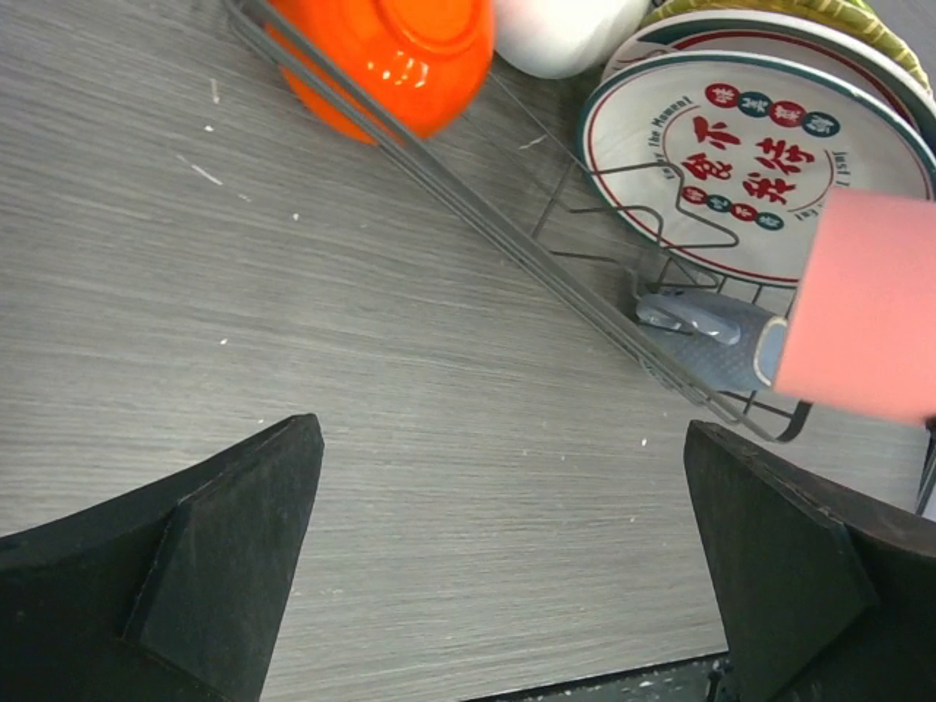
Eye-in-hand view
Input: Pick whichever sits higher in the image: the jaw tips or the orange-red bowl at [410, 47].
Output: the orange-red bowl at [410, 47]
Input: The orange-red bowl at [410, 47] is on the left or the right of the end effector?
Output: left
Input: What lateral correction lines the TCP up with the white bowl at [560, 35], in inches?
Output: 1 right
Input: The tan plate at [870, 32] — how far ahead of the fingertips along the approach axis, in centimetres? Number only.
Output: 21
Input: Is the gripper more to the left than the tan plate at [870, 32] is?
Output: yes
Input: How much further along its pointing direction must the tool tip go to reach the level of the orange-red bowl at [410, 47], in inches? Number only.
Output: 7
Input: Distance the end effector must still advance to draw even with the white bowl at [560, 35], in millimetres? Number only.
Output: 255
